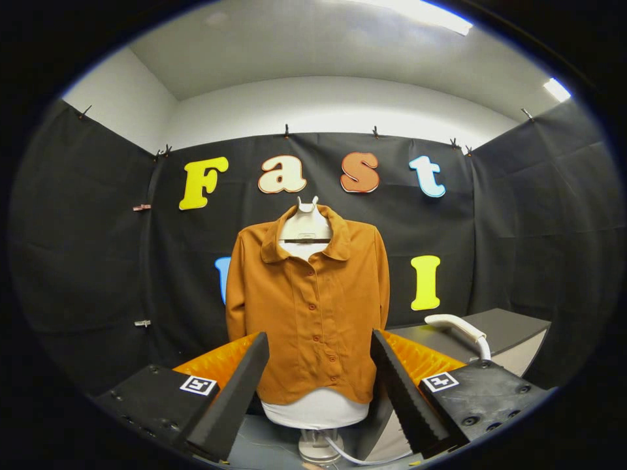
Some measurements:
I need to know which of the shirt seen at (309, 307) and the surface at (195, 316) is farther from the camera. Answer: the surface at (195, 316)
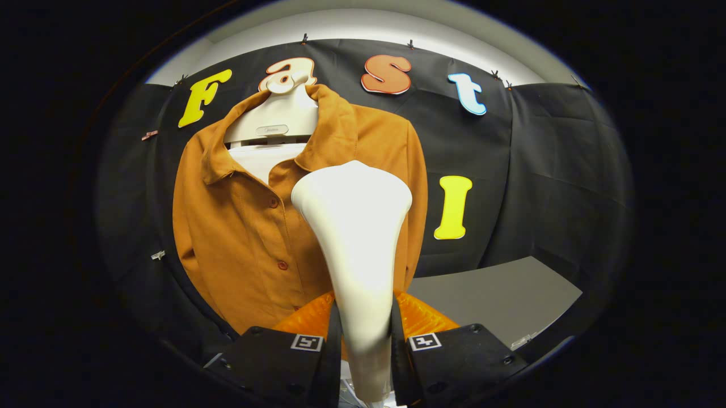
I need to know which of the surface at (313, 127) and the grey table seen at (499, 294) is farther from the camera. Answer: the grey table seen at (499, 294)
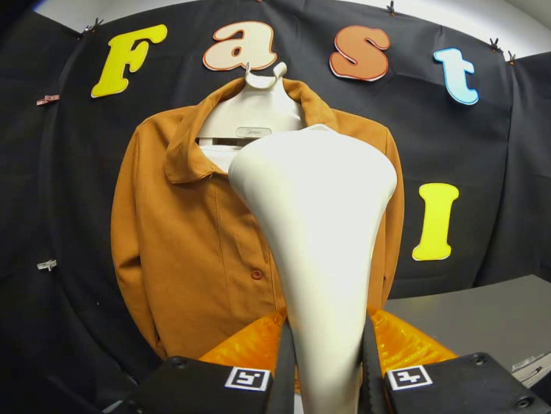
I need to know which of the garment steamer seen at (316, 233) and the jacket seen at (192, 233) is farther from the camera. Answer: the jacket
